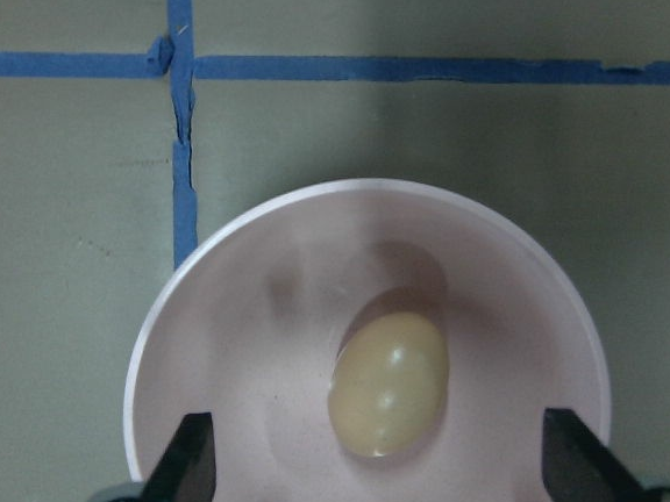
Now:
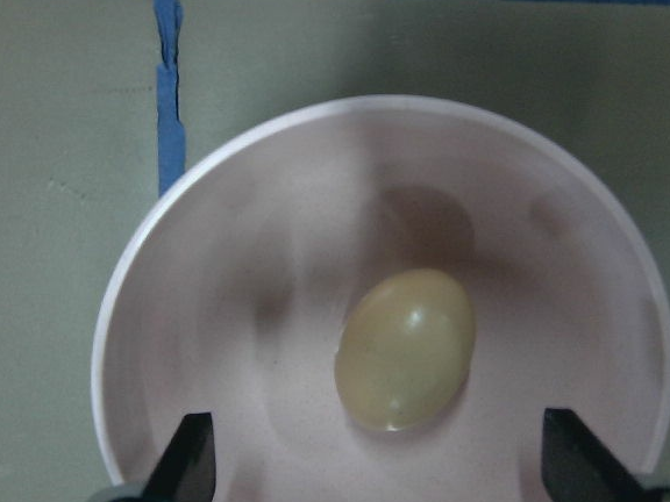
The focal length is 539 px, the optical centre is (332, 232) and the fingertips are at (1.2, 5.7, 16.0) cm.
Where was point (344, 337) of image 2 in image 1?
[335, 374]
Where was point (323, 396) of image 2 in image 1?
[319, 428]
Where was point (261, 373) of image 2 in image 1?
[263, 407]
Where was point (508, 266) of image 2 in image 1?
[476, 310]
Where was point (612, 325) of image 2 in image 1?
[560, 361]
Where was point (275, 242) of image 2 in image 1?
[276, 291]
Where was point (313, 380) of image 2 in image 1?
[310, 413]
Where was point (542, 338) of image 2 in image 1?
[506, 373]
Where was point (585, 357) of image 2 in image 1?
[541, 389]
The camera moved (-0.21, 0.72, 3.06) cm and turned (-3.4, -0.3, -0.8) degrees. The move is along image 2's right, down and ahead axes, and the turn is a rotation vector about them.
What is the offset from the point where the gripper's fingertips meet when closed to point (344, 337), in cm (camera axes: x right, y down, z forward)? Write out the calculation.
Same point in image 1: (335, 374)
Lens distortion: small
Without the rotation = (335, 374) rotated by (3.4, 0.3, 0.8) degrees = (336, 340)
Shift in x = 336 - 344 = -8 px, too small to triangulate
Depth ~ 18.4 cm
Right of the camera = (x - centre x) * depth / focal length = (344 - 332) * 18.4 / 539 = 0.4 cm
Down from the camera = (y - centre y) * depth / focal length = (337 - 232) * 18.4 / 539 = 3.6 cm
From the fingertips = (right, down, depth) - fingertips = (0.4, 3.6, 18.4) - (1.2, 5.7, 16.0) = (-0.8, -2.1, 2.4) cm
If I closed now, would that point be between the fingertips? no
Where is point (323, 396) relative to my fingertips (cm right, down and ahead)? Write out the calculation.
Same point in image 1: (319, 428)
Lens distortion: small
Without the rotation = (319, 428) rotated by (3.4, 0.3, 0.8) degrees = (320, 392)
Shift in y = 392 - 396 = -4 px, too small to triangulate
Depth ~ 20.5 cm
Right of the camera = (x - centre x) * depth / focal length = (323 - 332) * 20.5 / 539 = -0.3 cm
Down from the camera = (y - centre y) * depth / focal length = (396 - 232) * 20.5 / 539 = 6.2 cm
From the fingertips = (right, down, depth) - fingertips = (-0.3, 6.2, 20.5) - (1.2, 5.7, 16.0) = (-1.5, 0.5, 4.5) cm
If I closed now, would that point be between the fingertips? no
